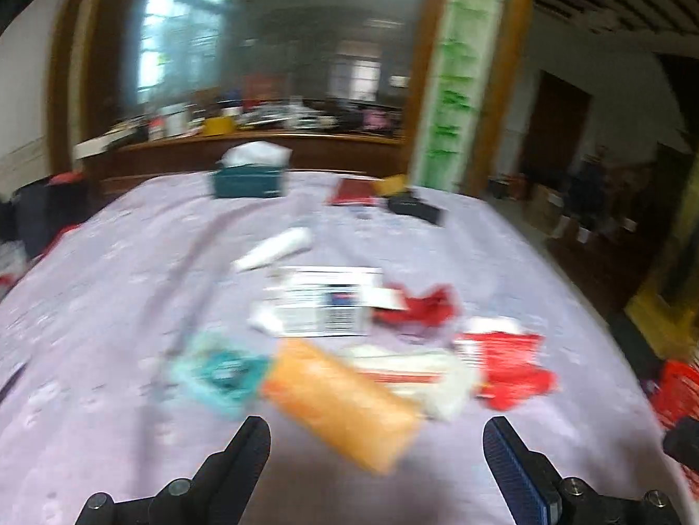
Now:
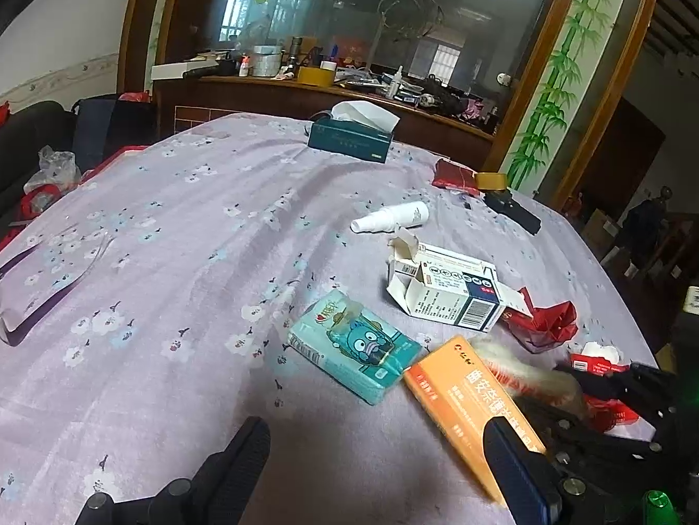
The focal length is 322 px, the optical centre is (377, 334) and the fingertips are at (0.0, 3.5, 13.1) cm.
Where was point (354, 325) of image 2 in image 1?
[219, 357]
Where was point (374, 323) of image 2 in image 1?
[240, 351]
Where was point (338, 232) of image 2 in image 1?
[226, 276]
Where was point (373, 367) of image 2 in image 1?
[233, 389]
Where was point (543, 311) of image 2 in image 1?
[419, 300]
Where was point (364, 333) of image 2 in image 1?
[226, 362]
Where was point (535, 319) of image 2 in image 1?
[411, 310]
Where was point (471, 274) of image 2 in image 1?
[337, 284]
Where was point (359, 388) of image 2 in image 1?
[222, 409]
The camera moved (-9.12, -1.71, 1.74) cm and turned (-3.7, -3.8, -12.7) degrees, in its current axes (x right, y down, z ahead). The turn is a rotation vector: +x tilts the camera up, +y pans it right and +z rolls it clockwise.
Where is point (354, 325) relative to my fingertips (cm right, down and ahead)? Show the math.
In image 1: (219, 357)
Lens distortion: too large to triangulate
Depth ~ 21.7 cm
Right of the camera = (x - centre x) * depth / focal length = (354 - 377) * 21.7 / 322 = -1.5 cm
Down from the camera = (y - centre y) * depth / focal length = (325 - 334) * 21.7 / 322 = -0.6 cm
From the fingertips = (right, down, depth) - fingertips = (-1.5, -0.6, 21.7) - (0.0, 3.5, 13.1) = (-1.5, -4.1, 8.6) cm
Between the fingers? no
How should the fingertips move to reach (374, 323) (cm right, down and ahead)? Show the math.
In image 1: (240, 351)
Lens distortion: too large to triangulate
Depth ~ 22.3 cm
Right of the camera = (x - centre x) * depth / focal length = (374 - 377) * 22.3 / 322 = -0.2 cm
Down from the camera = (y - centre y) * depth / focal length = (323 - 334) * 22.3 / 322 = -0.8 cm
From the fingertips = (right, down, depth) - fingertips = (-0.2, -0.8, 22.3) - (0.0, 3.5, 13.1) = (-0.2, -4.3, 9.2) cm
Between the fingers? no
